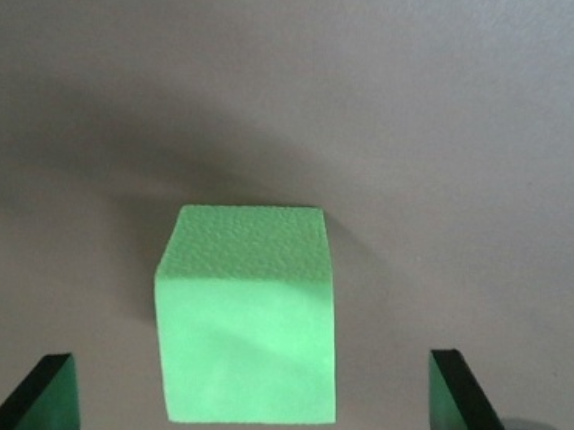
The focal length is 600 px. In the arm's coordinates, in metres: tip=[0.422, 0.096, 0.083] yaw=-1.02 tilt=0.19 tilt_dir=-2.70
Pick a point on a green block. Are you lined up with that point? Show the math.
Green block: pixel (245, 274)
Spot straight below the gripper: (260, 312)
Error right in the image ≈ -0.005 m
Error up in the image ≈ 0.010 m
Image right, in the arm's axes = (cos(yaw), sin(yaw)) = (cos(-1.02), sin(-1.02)) = (0.523, -0.852)
Image up, in the arm's axes = (-sin(yaw), cos(yaw)) = (0.852, 0.523)
Move = error right × image right + error up × image up = -0.005 × (0.523, -0.852) + 0.010 × (0.852, 0.523) = (0.006, 0.009) m
New position = tip + move = (0.422, 0.096) + (0.006, 0.009) = (0.428, 0.105) m
Length of the move = √(0.006² + 0.009²) = 0.011 m
Lined up (within 0.02 m)? 0.011 < 0.02, so yes
